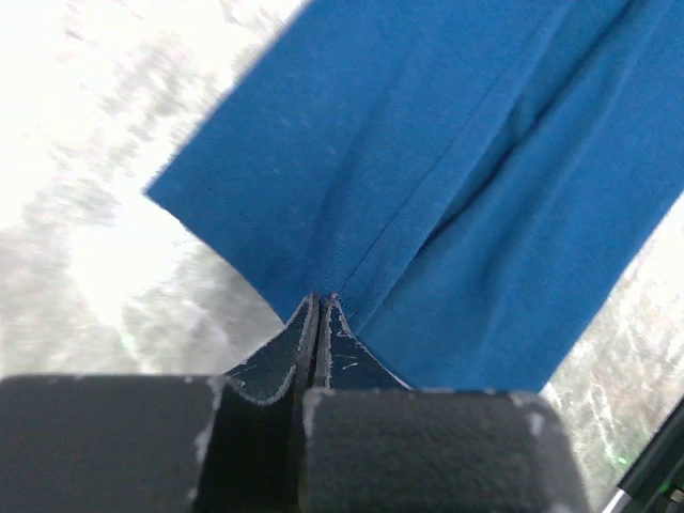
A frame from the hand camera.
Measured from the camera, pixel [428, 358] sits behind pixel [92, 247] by thirty-two millimetres.
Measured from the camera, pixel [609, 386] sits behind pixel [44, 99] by eighty-nine millimetres.
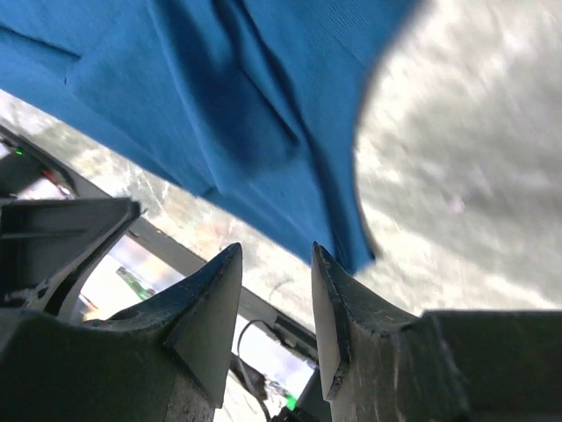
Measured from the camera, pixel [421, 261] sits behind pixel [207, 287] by ninety-four millimetres.
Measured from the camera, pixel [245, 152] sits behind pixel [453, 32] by fifty-eight millimetres.
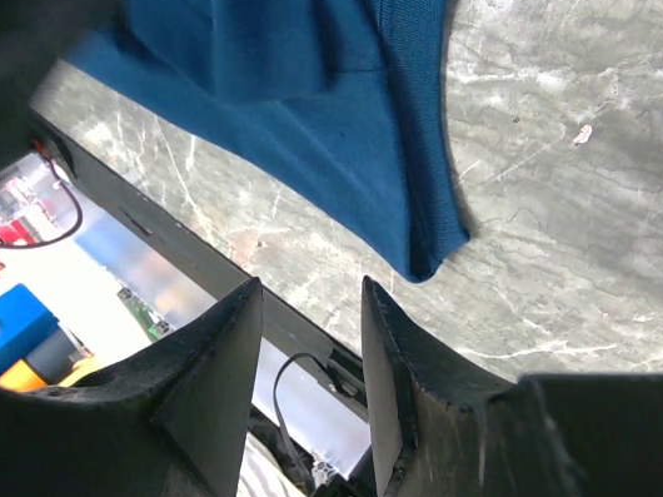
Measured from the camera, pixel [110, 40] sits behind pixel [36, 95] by seventy-six millimetres.
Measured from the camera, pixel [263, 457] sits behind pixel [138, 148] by six hundred twelve millimetres.
